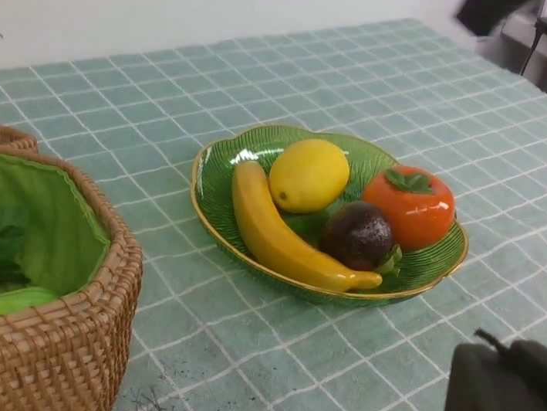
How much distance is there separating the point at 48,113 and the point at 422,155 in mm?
449

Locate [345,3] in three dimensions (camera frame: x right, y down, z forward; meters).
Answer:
(0.111, -0.315, 1.106)

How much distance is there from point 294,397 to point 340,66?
0.67 meters

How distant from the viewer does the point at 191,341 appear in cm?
52.7

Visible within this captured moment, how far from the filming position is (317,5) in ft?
3.50

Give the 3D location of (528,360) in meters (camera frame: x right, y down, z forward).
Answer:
(0.039, 0.024, 0.109)

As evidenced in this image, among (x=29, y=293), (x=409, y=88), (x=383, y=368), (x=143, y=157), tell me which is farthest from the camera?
(x=409, y=88)

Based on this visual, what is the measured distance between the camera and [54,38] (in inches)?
31.91

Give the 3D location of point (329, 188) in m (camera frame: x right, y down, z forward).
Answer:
(0.051, -0.016, 0.633)

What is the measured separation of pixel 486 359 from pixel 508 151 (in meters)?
0.89

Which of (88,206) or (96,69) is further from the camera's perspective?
(96,69)

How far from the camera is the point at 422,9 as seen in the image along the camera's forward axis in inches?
48.99

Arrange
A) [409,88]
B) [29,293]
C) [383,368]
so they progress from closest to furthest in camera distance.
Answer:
1. [29,293]
2. [383,368]
3. [409,88]

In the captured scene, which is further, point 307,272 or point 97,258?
point 307,272

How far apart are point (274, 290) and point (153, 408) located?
168 millimetres

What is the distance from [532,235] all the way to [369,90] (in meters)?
0.34

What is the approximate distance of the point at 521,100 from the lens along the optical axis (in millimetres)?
1123

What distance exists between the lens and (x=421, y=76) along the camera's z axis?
3.638 feet

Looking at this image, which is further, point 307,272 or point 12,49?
point 12,49

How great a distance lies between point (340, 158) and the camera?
0.65 m

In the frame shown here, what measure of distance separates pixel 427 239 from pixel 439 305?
6.6cm

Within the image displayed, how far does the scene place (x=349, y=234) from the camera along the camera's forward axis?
58.1 cm

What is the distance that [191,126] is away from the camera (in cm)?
80.8
